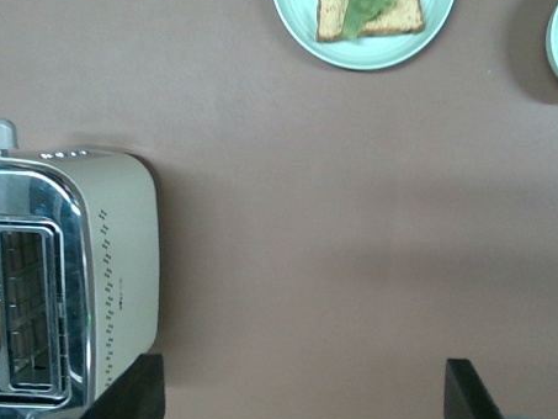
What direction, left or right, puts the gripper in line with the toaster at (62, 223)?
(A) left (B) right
A
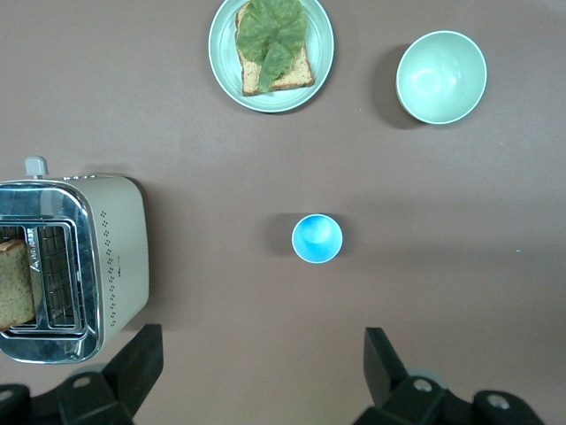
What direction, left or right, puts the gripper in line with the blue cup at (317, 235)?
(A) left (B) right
B
